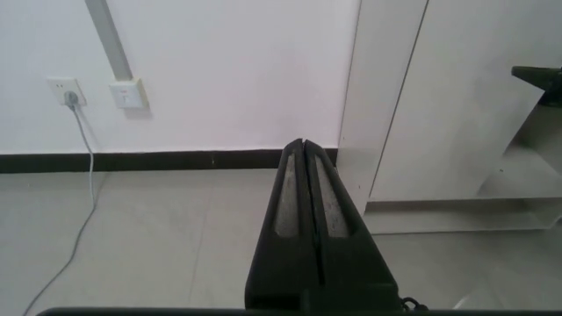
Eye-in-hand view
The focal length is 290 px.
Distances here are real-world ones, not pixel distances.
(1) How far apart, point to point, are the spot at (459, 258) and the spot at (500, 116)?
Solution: approx 33.7 centimetres
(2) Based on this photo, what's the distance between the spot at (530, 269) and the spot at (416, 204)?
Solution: Best guess: 25.9 centimetres.
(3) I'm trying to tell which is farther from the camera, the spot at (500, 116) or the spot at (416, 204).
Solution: Probably the spot at (416, 204).
